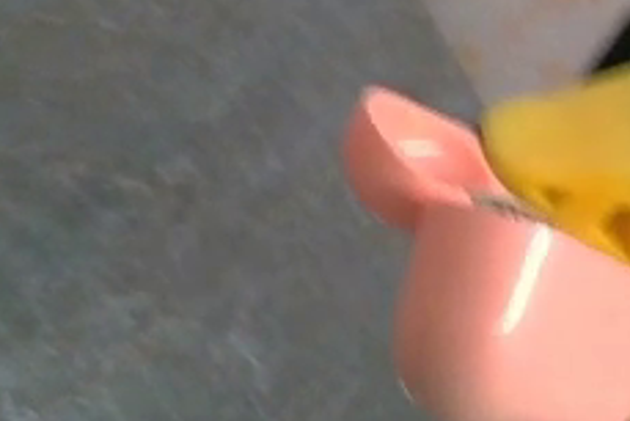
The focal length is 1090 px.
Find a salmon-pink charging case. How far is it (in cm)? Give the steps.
Position in the image: (526, 331)
Opposite edges: (402, 378), (532, 214)
Apparent size = √((532 - 402)² + (378 - 214)²) = 209 px
Physical size ≈ 2.9 cm
Distance from the camera = focal length × physical size / apparent size = 1090 × 2.9 / 209 = 15.1 cm
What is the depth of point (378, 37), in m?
0.718
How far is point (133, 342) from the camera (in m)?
0.403
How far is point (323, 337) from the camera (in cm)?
48.8
